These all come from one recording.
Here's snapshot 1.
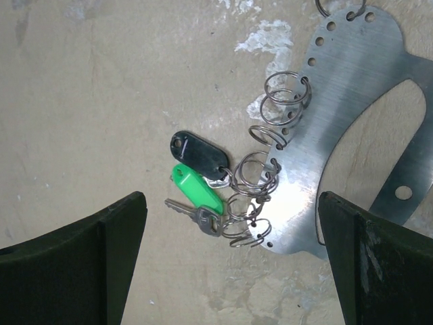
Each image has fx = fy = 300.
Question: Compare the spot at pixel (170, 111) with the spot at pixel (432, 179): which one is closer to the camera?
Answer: The spot at pixel (432, 179)

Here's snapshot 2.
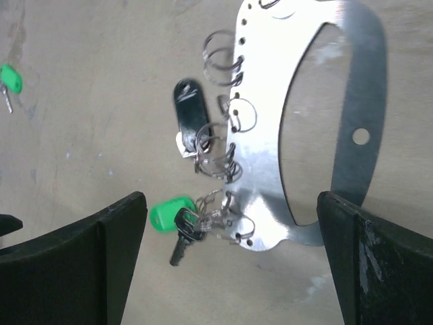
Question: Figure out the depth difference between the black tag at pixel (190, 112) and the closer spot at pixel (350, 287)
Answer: 90 mm

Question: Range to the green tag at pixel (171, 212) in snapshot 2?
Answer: 208 mm

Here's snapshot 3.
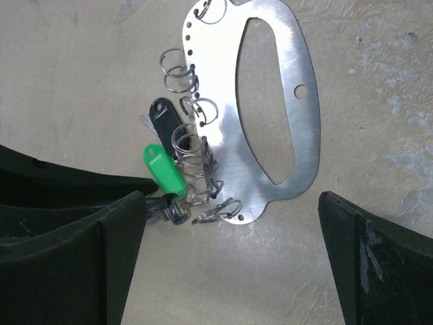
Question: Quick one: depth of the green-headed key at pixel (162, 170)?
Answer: 219 mm

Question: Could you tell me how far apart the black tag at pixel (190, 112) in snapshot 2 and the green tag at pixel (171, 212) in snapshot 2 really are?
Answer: 70 mm

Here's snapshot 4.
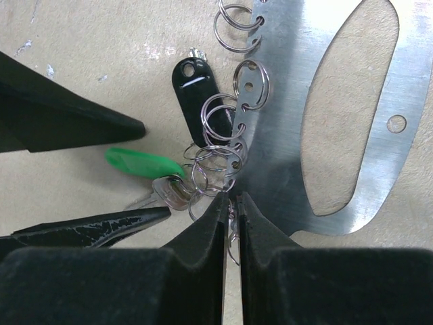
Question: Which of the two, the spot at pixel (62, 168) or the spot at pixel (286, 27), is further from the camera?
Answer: The spot at pixel (62, 168)

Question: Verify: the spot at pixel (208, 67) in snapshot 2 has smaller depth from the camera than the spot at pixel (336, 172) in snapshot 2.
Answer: No

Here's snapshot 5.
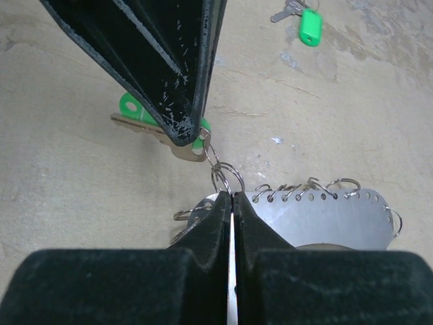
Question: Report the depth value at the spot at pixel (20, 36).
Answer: 213 mm

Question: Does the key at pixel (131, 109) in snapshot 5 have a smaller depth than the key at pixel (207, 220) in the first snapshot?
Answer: Yes

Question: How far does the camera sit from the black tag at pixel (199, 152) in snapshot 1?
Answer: 201 mm

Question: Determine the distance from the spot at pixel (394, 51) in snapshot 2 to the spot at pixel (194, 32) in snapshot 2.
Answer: 118 mm

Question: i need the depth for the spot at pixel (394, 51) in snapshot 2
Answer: 124 mm

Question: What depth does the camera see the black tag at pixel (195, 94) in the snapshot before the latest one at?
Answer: 151 mm

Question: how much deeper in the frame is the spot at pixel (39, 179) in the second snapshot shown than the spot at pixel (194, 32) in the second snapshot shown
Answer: 153 mm

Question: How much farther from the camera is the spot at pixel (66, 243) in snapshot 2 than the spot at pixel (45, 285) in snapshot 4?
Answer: 52 mm

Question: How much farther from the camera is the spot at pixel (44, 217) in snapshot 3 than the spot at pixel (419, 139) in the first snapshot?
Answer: 21 mm

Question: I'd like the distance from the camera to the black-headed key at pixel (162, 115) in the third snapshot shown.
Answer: 222 mm

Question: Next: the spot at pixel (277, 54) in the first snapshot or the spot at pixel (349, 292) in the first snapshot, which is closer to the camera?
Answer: The spot at pixel (349, 292) in the first snapshot

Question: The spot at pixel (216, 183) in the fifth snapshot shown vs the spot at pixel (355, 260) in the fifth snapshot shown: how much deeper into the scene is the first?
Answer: 162 mm

